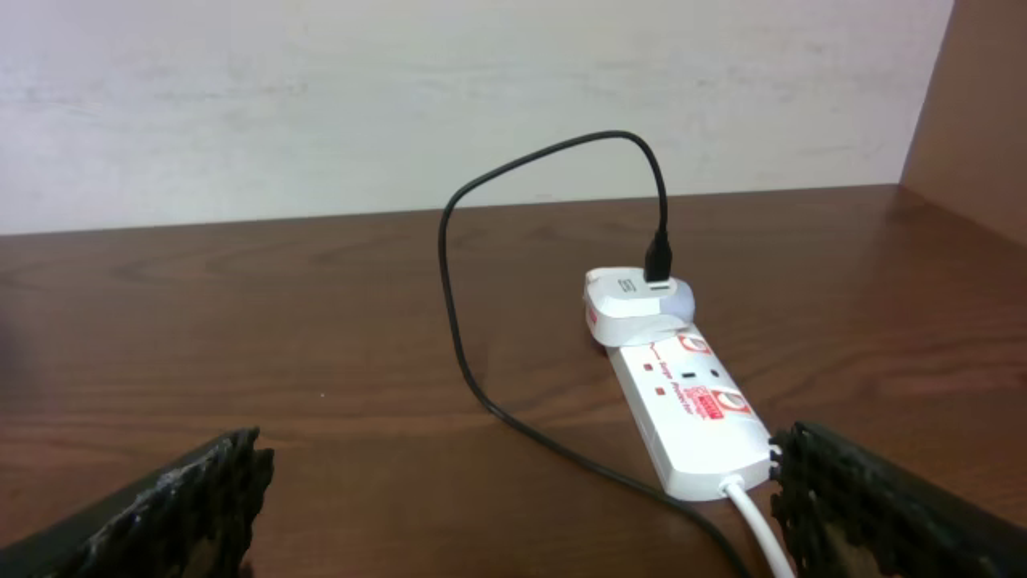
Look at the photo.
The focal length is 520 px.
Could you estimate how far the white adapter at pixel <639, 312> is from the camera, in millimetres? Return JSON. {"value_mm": 336}
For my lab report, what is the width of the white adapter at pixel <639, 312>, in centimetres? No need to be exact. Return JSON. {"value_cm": 7}
